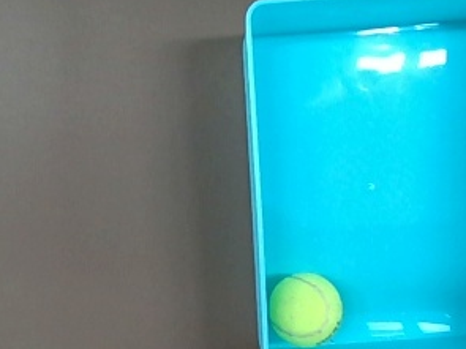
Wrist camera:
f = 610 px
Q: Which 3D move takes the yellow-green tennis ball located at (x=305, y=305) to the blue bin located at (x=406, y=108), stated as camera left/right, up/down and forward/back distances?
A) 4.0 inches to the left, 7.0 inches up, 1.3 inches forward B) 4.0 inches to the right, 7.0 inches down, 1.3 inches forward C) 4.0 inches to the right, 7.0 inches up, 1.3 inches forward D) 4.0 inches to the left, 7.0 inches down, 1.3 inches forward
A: C
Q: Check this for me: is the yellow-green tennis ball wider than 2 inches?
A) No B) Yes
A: B
